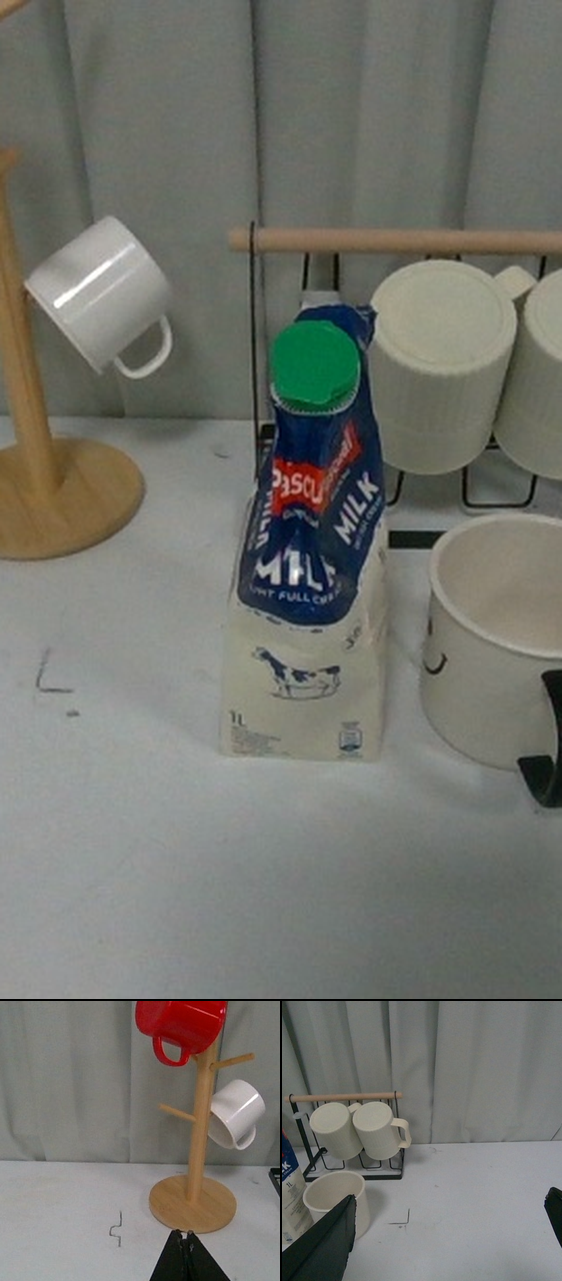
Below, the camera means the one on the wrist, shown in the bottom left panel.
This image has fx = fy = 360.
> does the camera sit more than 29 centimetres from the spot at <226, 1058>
yes
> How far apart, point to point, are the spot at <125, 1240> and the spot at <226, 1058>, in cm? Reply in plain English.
The vector from the spot at <125, 1240> to the spot at <226, 1058> has a length of 27.9 centimetres.
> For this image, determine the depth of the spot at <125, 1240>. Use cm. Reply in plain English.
From the viewpoint of this photo, the spot at <125, 1240> is 46.2 centimetres away.
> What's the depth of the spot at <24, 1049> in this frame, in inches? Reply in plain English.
From the lens, the spot at <24, 1049> is about 20.1 inches away.
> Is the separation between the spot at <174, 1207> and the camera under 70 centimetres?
yes
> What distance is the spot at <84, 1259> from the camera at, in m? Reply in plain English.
The depth of the spot at <84, 1259> is 0.434 metres.
